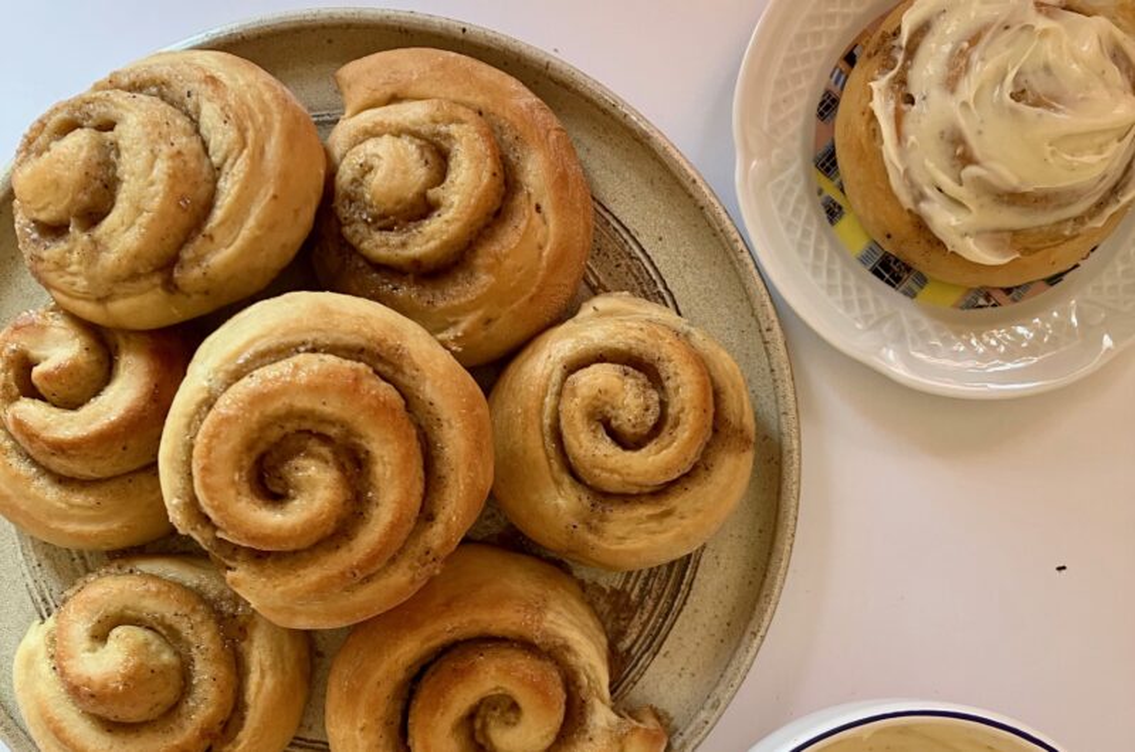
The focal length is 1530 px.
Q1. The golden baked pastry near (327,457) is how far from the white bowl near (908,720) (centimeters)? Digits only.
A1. 18.1

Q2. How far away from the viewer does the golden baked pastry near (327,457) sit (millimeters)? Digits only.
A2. 398

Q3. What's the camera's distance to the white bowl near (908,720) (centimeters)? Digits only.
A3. 43.6

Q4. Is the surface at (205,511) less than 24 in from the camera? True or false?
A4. true

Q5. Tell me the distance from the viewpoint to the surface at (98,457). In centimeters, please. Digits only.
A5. 42.8

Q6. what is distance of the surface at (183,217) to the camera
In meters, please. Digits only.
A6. 0.416

